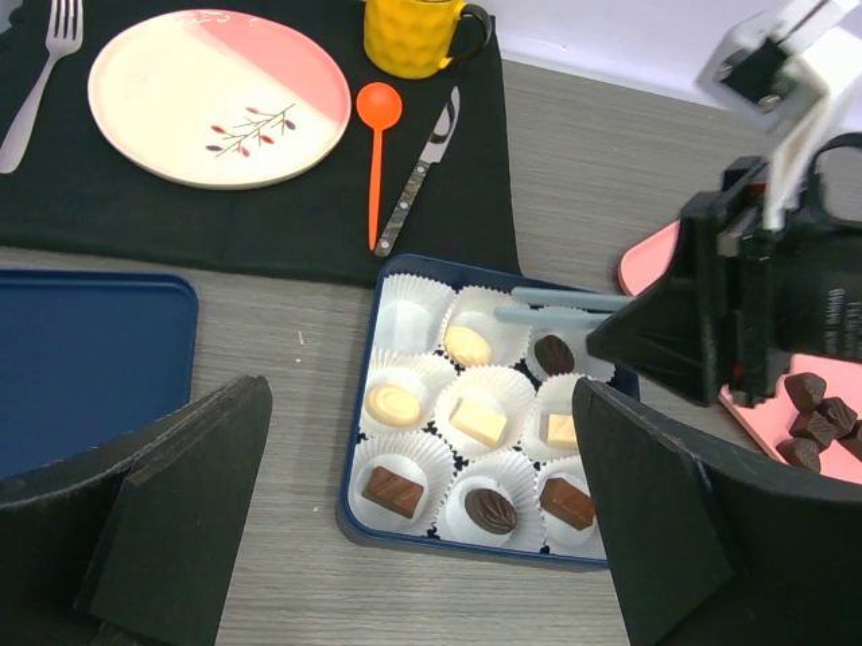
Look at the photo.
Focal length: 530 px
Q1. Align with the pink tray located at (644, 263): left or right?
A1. Right.

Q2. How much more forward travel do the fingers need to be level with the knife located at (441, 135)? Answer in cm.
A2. 36.5 cm.

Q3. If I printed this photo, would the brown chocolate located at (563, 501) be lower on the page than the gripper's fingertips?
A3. Yes.

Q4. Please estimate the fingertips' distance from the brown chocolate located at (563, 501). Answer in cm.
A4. 23.7 cm.

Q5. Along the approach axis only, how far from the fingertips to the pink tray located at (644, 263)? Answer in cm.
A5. 26.3 cm.

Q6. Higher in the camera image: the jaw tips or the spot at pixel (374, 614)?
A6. The jaw tips.

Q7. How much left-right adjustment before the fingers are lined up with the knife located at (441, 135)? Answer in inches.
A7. Right: 0.6 in.

